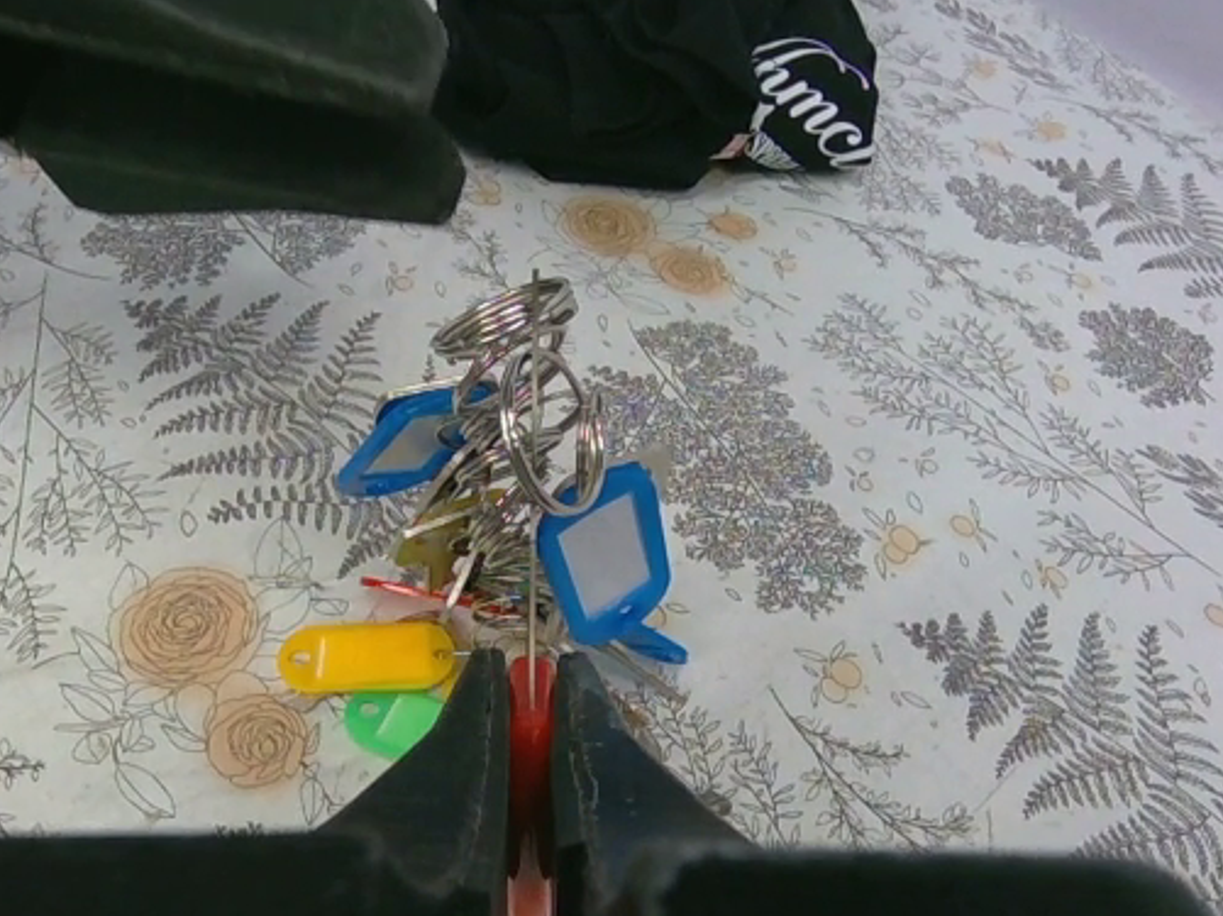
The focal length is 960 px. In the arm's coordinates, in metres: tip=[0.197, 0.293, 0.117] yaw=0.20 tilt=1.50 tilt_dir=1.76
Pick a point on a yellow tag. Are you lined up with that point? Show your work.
Yellow tag: pixel (325, 658)
Where the gripper would land if lowered straight down: (491, 891)
Error right in the picture ≈ -0.047 m
Error up in the picture ≈ 0.055 m
Picture right, in the arm's axes = (cos(yaw), sin(yaw)) = (cos(0.20), sin(0.20)) = (0.980, 0.199)
Picture up, in the arm's axes = (-sin(yaw), cos(yaw)) = (-0.199, 0.980)
Move = error right · picture right + error up · picture up = -0.047 · (0.980, 0.199) + 0.055 · (-0.199, 0.980) = (-0.057, 0.045) m
Goal = tip + move = (0.197, 0.293) + (-0.057, 0.045) = (0.140, 0.338) m
Length of the move = √((-0.057)² + 0.045²) = 0.073 m
Lined up (within 0.02 m)? 0.073 ≥ 0.02, so no
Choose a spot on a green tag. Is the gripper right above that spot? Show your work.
Green tag: pixel (386, 724)
Where the gripper would land if lowered straight down: (491, 891)
Error right in the picture ≈ -0.030 m
Error up in the picture ≈ 0.041 m
Picture right, in the arm's axes = (cos(yaw), sin(yaw)) = (cos(0.20), sin(0.20)) = (0.980, 0.199)
Picture up, in the arm's axes = (-sin(yaw), cos(yaw)) = (-0.199, 0.980)
Move = error right · picture right + error up · picture up = -0.030 · (0.980, 0.199) + 0.041 · (-0.199, 0.980) = (-0.038, 0.034) m
Goal = tip + move = (0.197, 0.293) + (-0.038, 0.034) = (0.159, 0.327) m
Length of the move = √((-0.038)² + 0.034²) = 0.051 m
Lined up (within 0.02 m)? 0.051 ≥ 0.02, so no
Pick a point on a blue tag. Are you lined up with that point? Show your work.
Blue tag: pixel (609, 565)
Where the gripper would land if lowered straight down: (491, 891)
Error right in the picture ≈ 0.013 m
Error up in the picture ≈ 0.024 m
Picture right, in the arm's axes = (cos(yaw), sin(yaw)) = (cos(0.20), sin(0.20)) = (0.980, 0.199)
Picture up, in the arm's axes = (-sin(yaw), cos(yaw)) = (-0.199, 0.980)
Move = error right · picture right + error up · picture up = 0.013 · (0.980, 0.199) + 0.024 · (-0.199, 0.980) = (0.008, 0.026) m
Goal = tip + move = (0.197, 0.293) + (0.008, 0.026) = (0.205, 0.319) m
Length of the move = √(0.008² + 0.026²) = 0.027 m
Lined up (within 0.02 m)? 0.027 ≥ 0.02, so no
